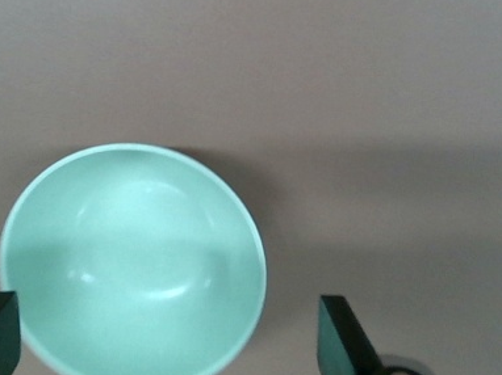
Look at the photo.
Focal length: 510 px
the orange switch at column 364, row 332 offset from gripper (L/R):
Orange switch not visible.
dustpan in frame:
False.
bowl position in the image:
column 132, row 269
